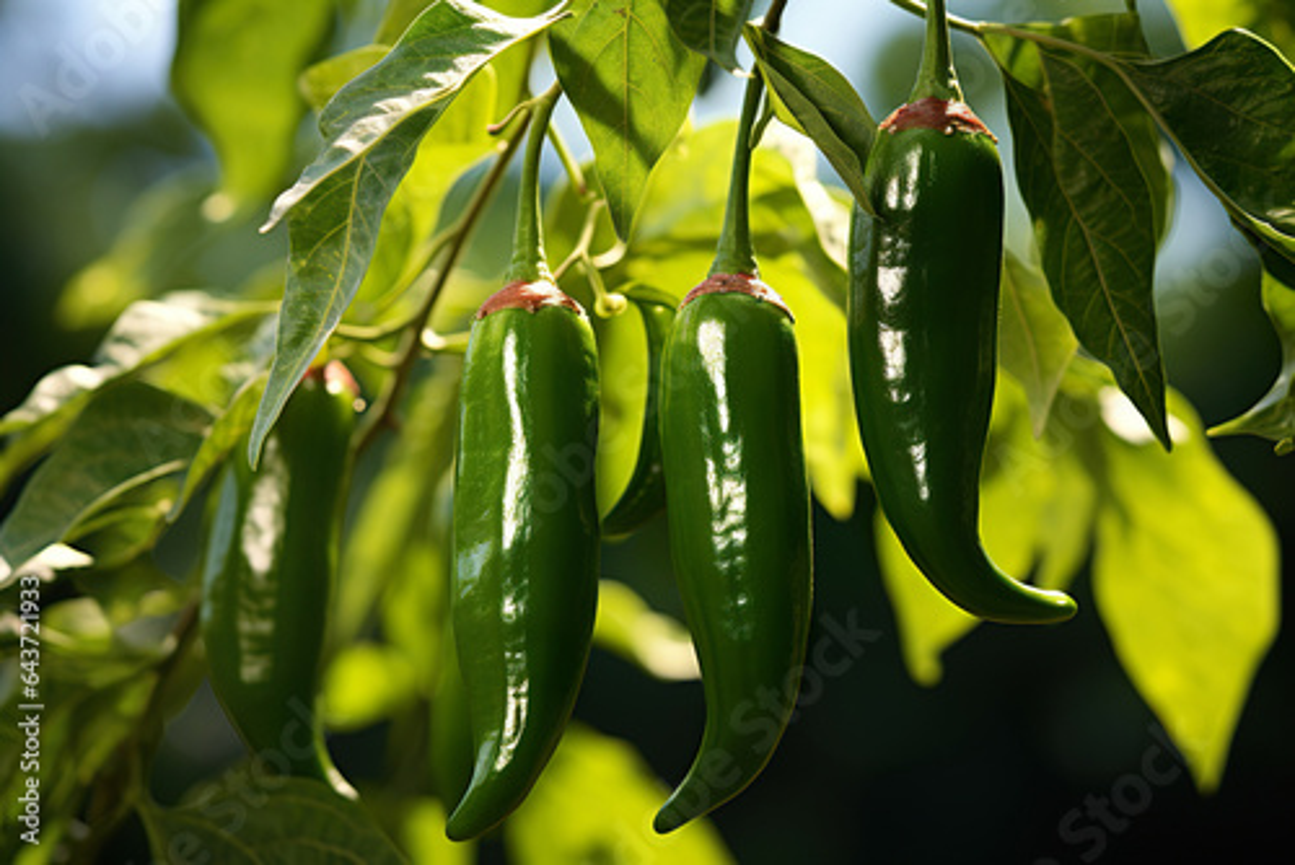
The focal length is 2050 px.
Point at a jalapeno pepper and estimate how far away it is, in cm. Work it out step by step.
Position in the image: (524, 516)
Edges: (498, 822), (555, 86)
Span in the image = sqrt((555 - 498)^2 + (822 - 86)^2) = 738 px
True span: about 12.6 cm
Distance = focal length * true span / span in the image = 2050 * 12.6 / 738 = 35.0 cm
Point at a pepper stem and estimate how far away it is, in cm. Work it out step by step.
Position in the image: (739, 192)
Edges: (731, 273), (752, 73)
Span in the image = sqrt((752 - 731)^2 + (273 - 73)^2) = 201 px
True span: about 3.6 cm
Distance = focal length * true span / span in the image = 2050 * 3.6 / 201 = 36.7 cm
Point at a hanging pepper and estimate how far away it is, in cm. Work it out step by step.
Position in the image: (736, 506)
Edges: (736, 791), (747, 86)
Span in the image = sqrt((747 - 736)^2 + (791 - 86)^2) = 705 px
True span: about 11.8 cm
Distance = focal length * true span / span in the image = 2050 * 11.8 / 705 = 34.3 cm
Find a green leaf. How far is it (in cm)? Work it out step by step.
Position in the image: (1091, 192)
Edges: (1055, 27), (1164, 441)
Span in the image = sqrt((1164 - 1055)^2 + (441 - 27)^2) = 428 px
True span: about 8.0 cm
Distance = focal length * true span / span in the image = 2050 * 8.0 / 428 = 38.3 cm
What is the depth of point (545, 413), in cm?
35.5
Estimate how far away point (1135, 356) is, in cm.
36.2
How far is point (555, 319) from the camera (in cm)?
36.5
